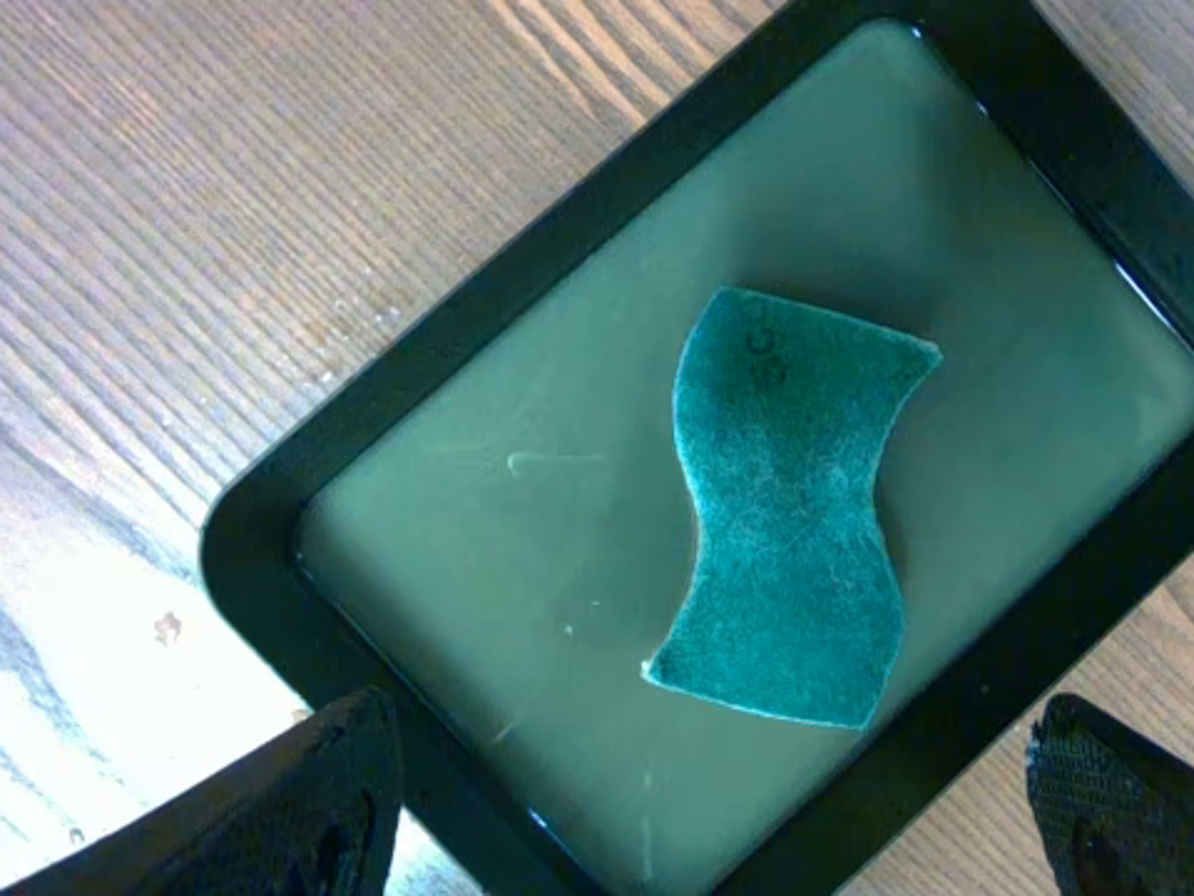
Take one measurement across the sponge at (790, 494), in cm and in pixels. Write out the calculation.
Actual size ≈ 11.4 cm
Edges: (759, 716), (817, 307)
Size in the image = √((817 − 759)² + (716 − 307)²) = 413 px
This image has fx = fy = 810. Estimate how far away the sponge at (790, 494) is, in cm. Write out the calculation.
Distance = focal length × actual size ÷ size in the image = 810 × 11.4 ÷ 413 = 22.4 cm
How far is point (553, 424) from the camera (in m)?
0.246
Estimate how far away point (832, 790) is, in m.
0.250
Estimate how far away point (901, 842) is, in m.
0.258
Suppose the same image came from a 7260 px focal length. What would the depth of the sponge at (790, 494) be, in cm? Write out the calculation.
Distance = focal length × actual size ÷ size in the image = 7260 × 11.4 ÷ 413 = 200.4 cm
